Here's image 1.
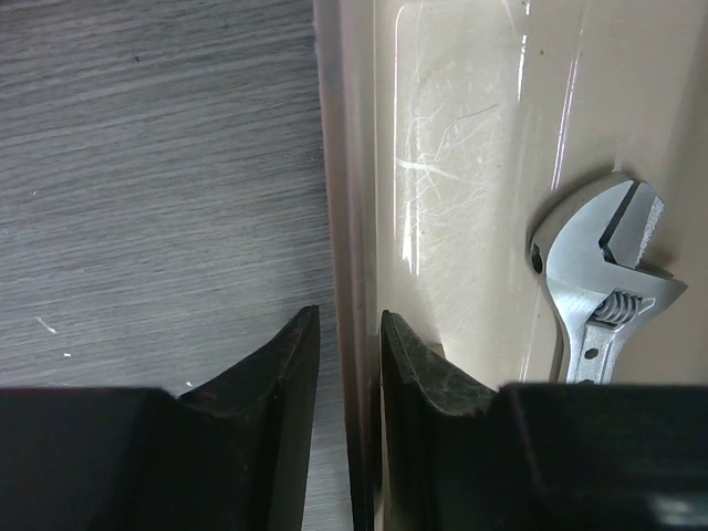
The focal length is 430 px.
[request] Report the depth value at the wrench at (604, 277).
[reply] 169 mm
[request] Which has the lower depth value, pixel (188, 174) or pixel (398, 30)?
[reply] pixel (398, 30)
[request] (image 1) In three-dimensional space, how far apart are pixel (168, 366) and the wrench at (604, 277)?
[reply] 195 mm
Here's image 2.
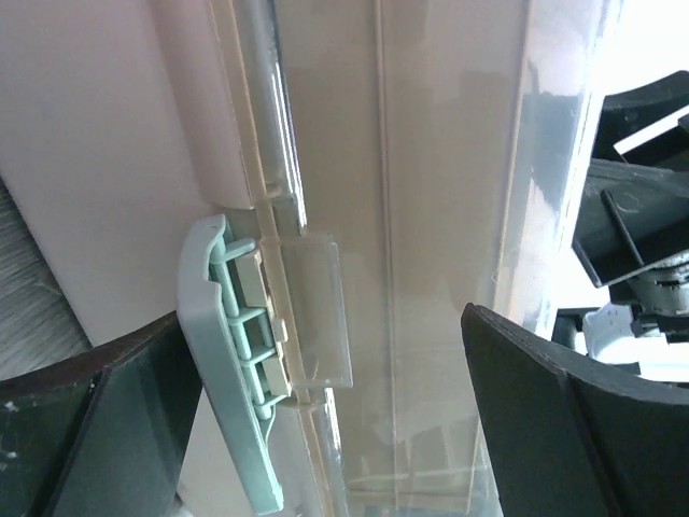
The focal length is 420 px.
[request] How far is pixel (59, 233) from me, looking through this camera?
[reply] 160 mm
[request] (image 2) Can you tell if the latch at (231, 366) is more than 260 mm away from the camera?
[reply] no
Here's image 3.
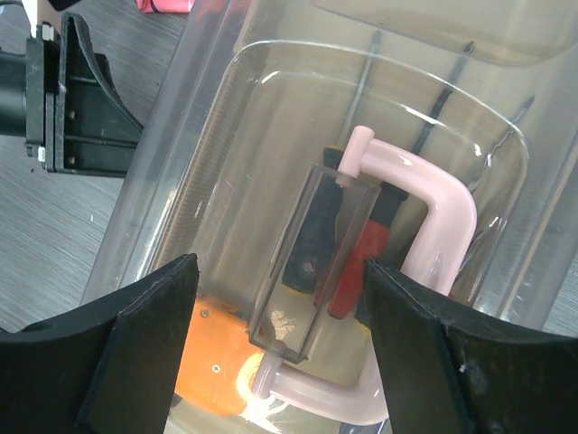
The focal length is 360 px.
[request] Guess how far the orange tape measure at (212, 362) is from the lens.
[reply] 192 mm
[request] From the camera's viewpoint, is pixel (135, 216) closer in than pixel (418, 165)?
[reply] no
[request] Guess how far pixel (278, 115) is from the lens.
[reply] 200 mm
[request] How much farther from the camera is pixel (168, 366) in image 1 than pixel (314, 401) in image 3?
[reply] 61 mm
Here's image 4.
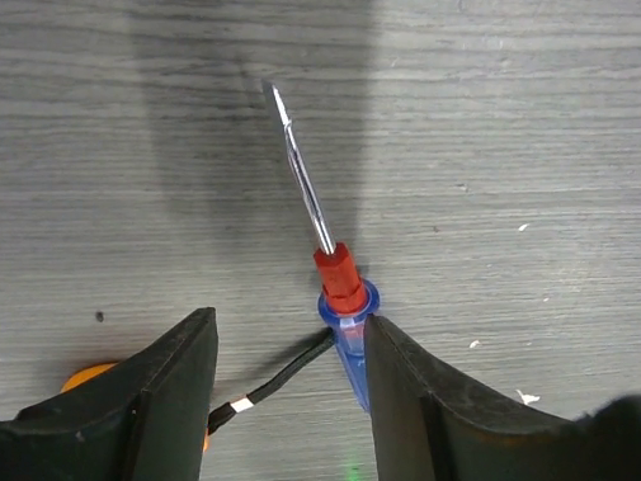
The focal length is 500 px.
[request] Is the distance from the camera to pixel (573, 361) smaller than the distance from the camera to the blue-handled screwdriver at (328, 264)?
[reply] no
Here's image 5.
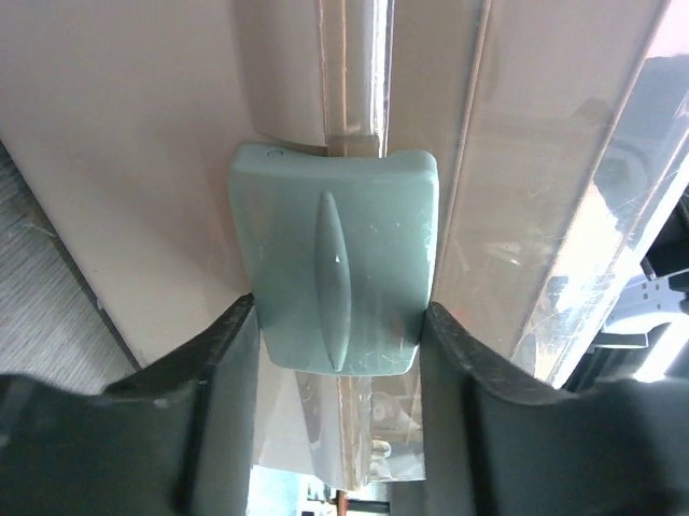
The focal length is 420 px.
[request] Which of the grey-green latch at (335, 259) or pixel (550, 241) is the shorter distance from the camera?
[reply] the grey-green latch at (335, 259)
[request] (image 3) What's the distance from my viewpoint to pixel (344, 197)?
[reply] 144 mm
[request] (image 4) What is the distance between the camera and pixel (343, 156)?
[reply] 139 mm
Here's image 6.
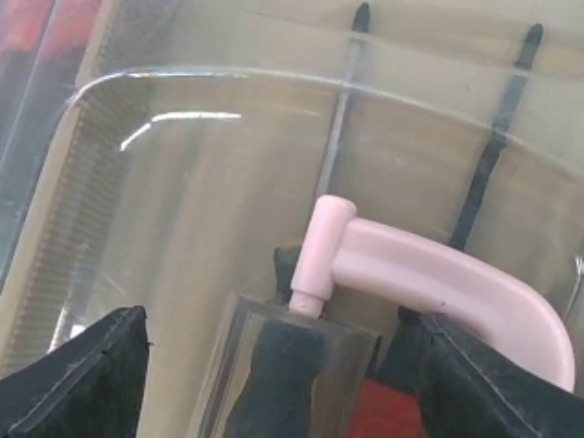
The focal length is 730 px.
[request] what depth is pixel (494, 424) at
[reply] 94 mm
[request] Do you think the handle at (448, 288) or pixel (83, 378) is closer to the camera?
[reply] pixel (83, 378)
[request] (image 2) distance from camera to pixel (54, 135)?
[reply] 137 mm
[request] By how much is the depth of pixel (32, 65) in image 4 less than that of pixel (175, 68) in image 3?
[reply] 59 mm
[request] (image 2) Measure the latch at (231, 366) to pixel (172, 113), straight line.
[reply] 76 mm
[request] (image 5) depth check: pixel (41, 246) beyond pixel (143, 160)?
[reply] yes
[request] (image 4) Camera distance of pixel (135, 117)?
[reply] 122 mm
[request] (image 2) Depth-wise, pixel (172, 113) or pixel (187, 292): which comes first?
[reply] pixel (187, 292)
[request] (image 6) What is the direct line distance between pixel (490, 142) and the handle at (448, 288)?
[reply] 72 mm
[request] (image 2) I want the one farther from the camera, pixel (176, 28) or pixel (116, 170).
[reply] pixel (116, 170)
